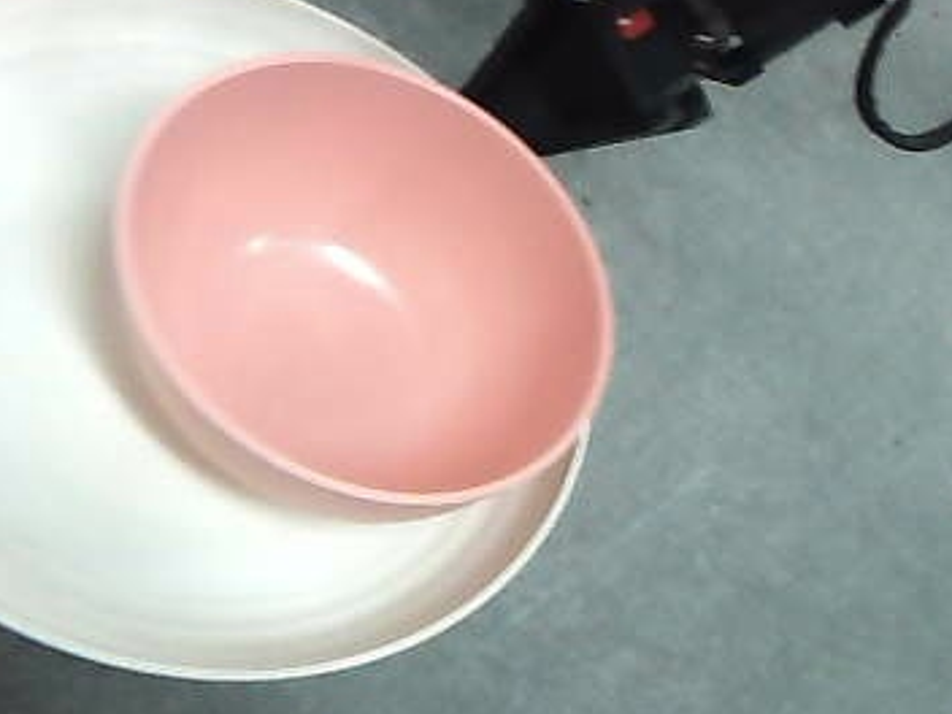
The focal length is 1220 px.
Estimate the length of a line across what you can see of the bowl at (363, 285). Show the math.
Actual size ≈ 12.6 cm
Opposite edges: (151, 133), (574, 435)
Size in the image = √((574 − 151)² + (435 − 133)²) = 520 px
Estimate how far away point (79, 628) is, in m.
0.28
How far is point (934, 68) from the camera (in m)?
0.58
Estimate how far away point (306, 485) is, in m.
0.29
